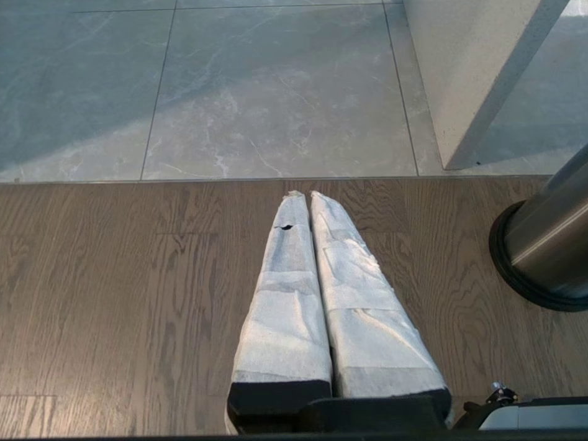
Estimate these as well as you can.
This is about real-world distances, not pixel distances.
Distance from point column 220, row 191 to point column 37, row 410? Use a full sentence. The vector from point column 37, row 410 to point column 220, row 191 has a length of 0.514 meters.
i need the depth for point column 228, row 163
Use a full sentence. Measured from the camera, point column 228, row 163 is 0.898 meters away.
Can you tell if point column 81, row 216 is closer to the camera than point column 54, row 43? Yep.
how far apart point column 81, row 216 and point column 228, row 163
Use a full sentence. Point column 81, row 216 and point column 228, row 163 sit about 0.330 meters from each other.
